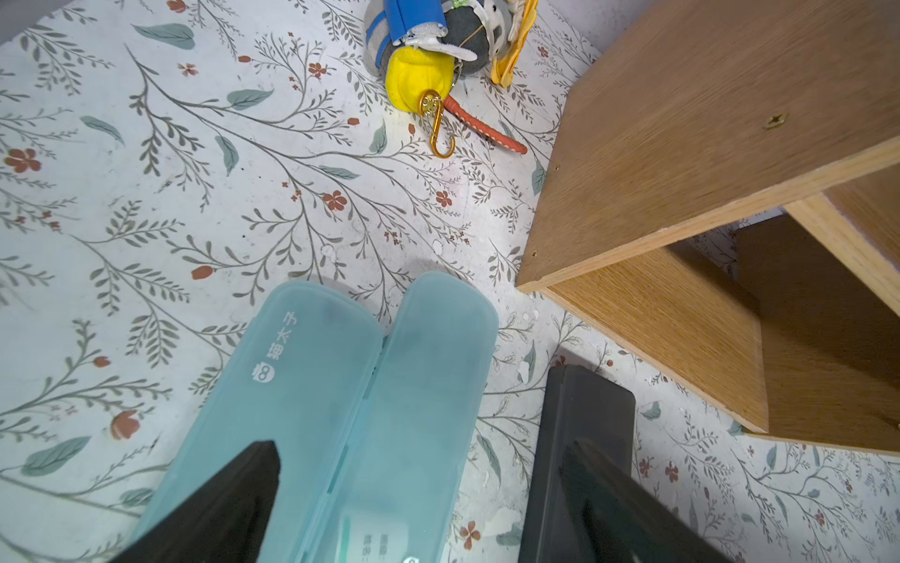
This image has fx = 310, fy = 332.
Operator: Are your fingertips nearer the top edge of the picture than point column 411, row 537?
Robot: yes
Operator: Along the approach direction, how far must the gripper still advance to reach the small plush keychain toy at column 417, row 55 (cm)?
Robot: 20.8
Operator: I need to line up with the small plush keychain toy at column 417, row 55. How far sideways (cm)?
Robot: 0.8 left
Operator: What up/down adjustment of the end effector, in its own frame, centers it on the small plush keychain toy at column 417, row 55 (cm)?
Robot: 12.0 up
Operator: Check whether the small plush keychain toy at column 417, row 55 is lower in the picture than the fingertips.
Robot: no
